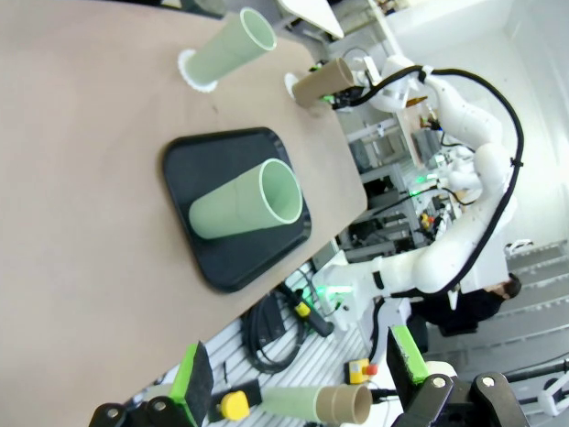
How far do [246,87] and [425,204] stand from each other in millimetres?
1936

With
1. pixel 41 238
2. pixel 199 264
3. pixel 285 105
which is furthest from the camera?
pixel 285 105

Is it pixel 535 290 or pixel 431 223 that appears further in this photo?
pixel 535 290

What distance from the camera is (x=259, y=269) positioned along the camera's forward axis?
1.926 feet

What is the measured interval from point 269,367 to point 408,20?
12.332ft

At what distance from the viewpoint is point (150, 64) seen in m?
0.50

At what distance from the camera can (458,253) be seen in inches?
31.24

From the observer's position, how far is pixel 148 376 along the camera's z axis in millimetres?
373

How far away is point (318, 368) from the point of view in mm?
900

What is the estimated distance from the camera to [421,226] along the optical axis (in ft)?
7.34

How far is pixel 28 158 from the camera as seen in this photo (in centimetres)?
31.4

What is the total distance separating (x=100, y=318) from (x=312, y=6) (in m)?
1.42

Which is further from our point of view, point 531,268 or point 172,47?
point 531,268

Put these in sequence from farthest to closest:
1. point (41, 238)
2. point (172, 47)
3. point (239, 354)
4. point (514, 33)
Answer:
point (514, 33) > point (239, 354) > point (172, 47) > point (41, 238)

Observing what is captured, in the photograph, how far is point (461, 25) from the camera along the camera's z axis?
3.06m

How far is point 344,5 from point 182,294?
4023 millimetres

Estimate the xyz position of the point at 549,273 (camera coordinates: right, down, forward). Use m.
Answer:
(3.172, 0.706, 3.056)

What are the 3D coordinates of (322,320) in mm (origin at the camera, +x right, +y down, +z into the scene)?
(104, 294, 886)

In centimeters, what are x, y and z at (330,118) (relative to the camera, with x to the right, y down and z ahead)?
(14.5, -30.0, 102.3)

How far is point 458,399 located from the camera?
0.264 ft

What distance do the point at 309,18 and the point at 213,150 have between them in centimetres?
93.1

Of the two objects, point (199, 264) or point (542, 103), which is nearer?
point (199, 264)

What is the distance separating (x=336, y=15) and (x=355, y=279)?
3629 mm
